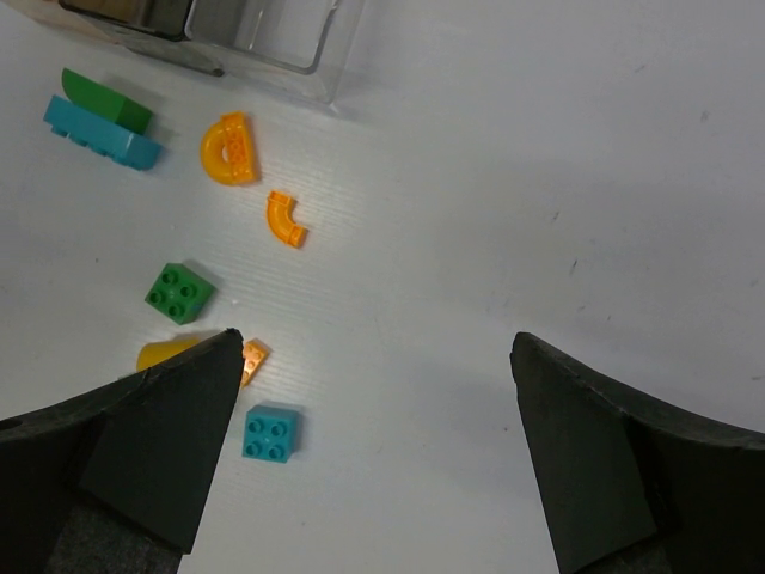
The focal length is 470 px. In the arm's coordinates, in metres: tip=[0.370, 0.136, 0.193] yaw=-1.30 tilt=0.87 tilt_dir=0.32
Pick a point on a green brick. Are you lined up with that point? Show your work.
Green brick: pixel (179, 293)
Where the gripper would land if lowered vertically: (405, 308)
Error right in the picture ≈ -0.153 m
Error up in the picture ≈ 0.011 m
Picture right, in the arm's axes = (cos(yaw), sin(yaw)) = (cos(-1.30), sin(-1.30)) = (0.267, -0.964)
Picture up, in the arm's axes = (-sin(yaw), cos(yaw)) = (0.964, 0.267)
Move = error right × picture right + error up × picture up = -0.153 × (0.267, -0.964) + 0.011 × (0.964, 0.267) = (-0.030, 0.150) m
Target = tip + move = (0.370, 0.136) + (-0.030, 0.150) = (0.340, 0.286) m
Distance to move = √((-0.030)² + 0.150²) = 0.153 m
Lined up (within 0.02 m)? 0.153 ≥ 0.02, so no
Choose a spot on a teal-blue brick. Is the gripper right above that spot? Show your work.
Teal-blue brick: pixel (271, 427)
Where the gripper would land if lowered vertically: (405, 308)
Error right in the picture ≈ -0.090 m
Error up in the picture ≈ -0.080 m
Picture right, in the arm's axes = (cos(yaw), sin(yaw)) = (cos(-1.30), sin(-1.30)) = (0.267, -0.964)
Picture up, in the arm's axes = (-sin(yaw), cos(yaw)) = (0.964, 0.267)
Move = error right × picture right + error up × picture up = -0.090 × (0.267, -0.964) + (-0.080) × (0.964, 0.267) = (-0.101, 0.065) m
Target = tip + move = (0.370, 0.136) + (-0.101, 0.065) = (0.269, 0.201) m
Distance to move = √((-0.101)² + 0.065²) = 0.120 m
Lined up (within 0.02 m)? 0.120 ≥ 0.02, so no
